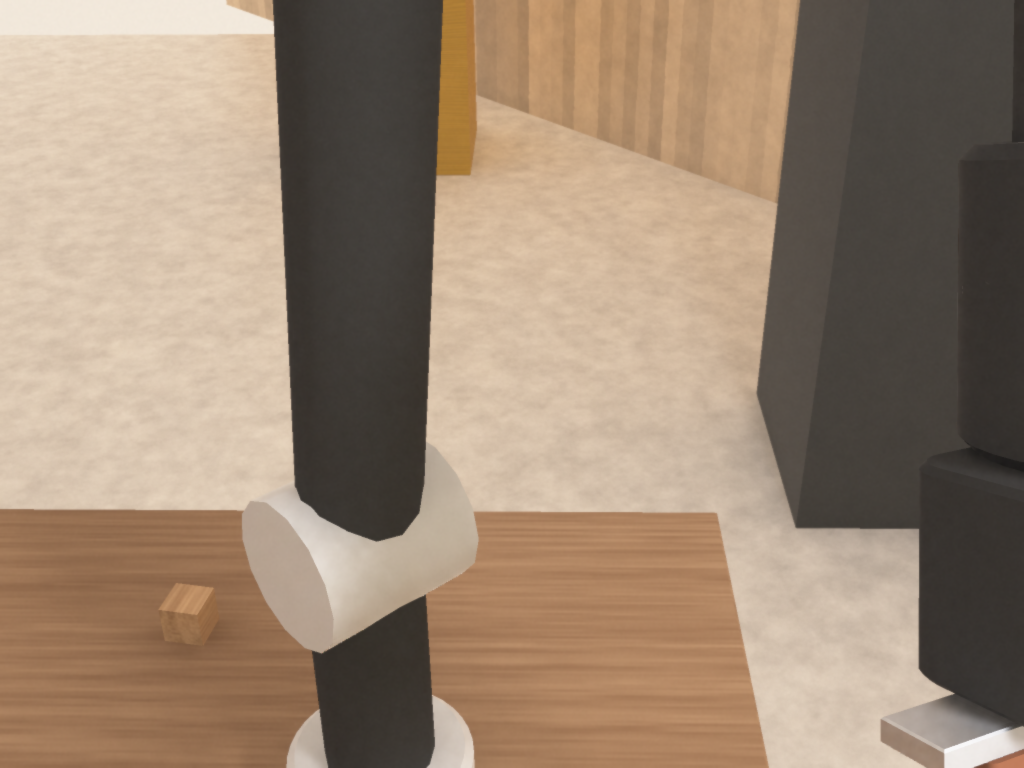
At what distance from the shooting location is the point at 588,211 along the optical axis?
3251mm

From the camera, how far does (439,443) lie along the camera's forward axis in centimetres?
229.7

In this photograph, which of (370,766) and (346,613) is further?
(370,766)

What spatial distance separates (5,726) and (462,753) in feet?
0.815

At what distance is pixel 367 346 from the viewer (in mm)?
415

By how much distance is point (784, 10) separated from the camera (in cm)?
304.9

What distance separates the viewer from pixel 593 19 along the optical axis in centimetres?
357.4

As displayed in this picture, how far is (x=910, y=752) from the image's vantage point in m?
0.240

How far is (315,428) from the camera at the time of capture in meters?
0.440

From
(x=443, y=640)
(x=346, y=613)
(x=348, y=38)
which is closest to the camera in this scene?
(x=348, y=38)

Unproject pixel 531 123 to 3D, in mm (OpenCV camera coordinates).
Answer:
(63, -836, 3869)

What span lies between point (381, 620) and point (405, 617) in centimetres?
1.2

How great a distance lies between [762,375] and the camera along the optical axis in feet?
7.768

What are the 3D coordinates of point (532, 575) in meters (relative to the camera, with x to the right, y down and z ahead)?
(0.012, 0.115, 0.726)

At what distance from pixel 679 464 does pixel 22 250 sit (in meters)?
1.835

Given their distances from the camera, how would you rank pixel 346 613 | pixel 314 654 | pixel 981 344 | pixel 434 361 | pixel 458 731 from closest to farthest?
pixel 981 344, pixel 346 613, pixel 314 654, pixel 458 731, pixel 434 361

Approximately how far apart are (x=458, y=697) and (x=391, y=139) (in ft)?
1.189

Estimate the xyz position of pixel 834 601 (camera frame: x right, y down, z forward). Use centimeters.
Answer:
(50.9, 34.3, 190.3)

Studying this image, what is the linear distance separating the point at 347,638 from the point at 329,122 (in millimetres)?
220

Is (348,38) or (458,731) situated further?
(458,731)

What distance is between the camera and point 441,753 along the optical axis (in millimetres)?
564

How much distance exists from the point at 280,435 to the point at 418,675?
6.060 feet

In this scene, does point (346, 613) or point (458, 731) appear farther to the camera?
point (458, 731)
